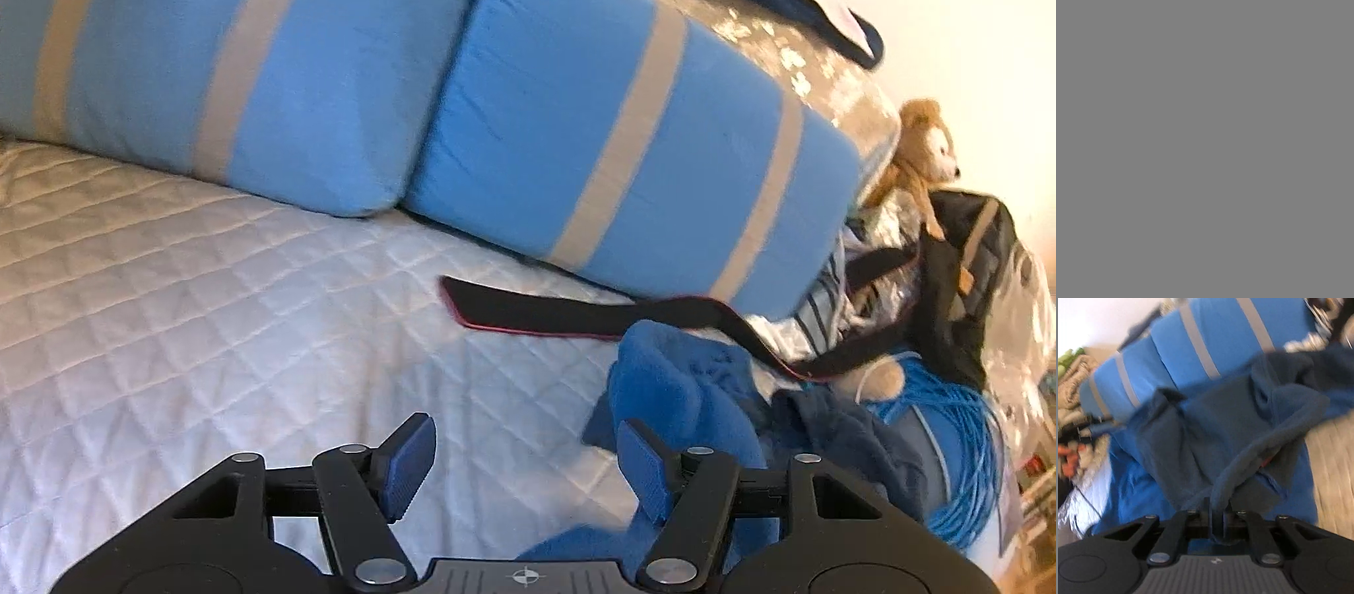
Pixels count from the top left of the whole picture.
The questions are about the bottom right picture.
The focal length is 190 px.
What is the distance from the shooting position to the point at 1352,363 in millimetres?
261

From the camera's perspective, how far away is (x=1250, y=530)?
74 mm

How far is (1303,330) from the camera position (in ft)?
1.526

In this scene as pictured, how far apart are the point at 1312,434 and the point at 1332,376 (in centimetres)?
13.5

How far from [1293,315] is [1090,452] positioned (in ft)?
3.619

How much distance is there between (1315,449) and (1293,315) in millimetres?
463

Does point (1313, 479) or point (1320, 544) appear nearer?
point (1320, 544)

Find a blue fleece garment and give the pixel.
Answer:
(1216,428)

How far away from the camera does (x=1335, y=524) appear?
212 millimetres

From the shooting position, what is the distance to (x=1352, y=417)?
278 mm

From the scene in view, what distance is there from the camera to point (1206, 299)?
522 millimetres

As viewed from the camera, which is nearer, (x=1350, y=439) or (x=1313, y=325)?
(x=1350, y=439)

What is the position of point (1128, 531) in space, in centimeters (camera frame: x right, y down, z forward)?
(-3.5, 3.8, 7.4)

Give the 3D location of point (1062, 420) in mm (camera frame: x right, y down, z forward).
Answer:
(-786, -153, 816)

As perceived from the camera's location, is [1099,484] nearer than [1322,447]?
No

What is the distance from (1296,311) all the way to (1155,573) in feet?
2.222

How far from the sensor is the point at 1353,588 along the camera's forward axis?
29mm

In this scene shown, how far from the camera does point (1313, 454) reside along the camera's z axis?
0.281 metres
